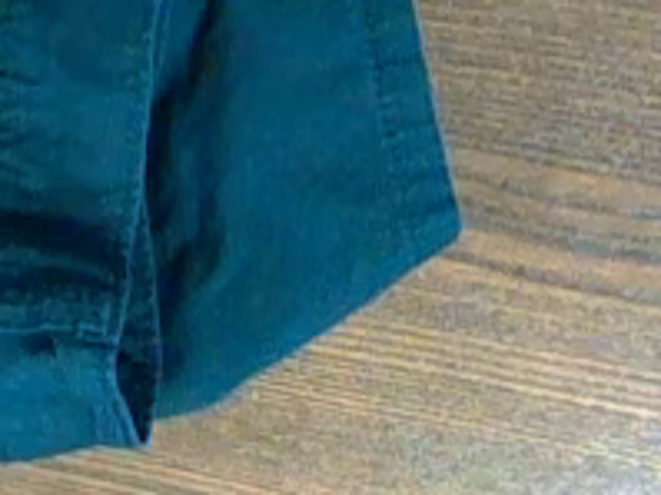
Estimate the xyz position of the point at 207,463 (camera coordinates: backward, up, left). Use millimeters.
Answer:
(-287, -57, 33)

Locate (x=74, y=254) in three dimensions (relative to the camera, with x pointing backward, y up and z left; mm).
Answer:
(-241, -1, 58)

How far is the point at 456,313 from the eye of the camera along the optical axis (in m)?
0.29

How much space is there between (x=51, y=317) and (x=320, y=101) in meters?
0.09

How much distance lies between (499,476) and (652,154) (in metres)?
0.09

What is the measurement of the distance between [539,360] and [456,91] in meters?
0.07

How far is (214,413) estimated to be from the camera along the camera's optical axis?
28.8cm

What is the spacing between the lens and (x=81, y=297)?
0.23 meters

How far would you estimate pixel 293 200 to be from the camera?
0.885ft

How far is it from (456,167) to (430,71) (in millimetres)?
26

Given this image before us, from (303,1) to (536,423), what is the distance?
0.12 meters

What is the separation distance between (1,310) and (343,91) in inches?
3.96

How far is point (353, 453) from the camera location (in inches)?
11.33

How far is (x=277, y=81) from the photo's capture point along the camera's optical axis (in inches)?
10.68

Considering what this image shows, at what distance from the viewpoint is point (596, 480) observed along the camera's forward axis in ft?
0.95

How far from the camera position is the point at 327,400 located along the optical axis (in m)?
0.29

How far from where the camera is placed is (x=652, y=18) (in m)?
0.29

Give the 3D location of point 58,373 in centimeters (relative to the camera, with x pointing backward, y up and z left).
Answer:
(-22.7, -2.7, 5.8)
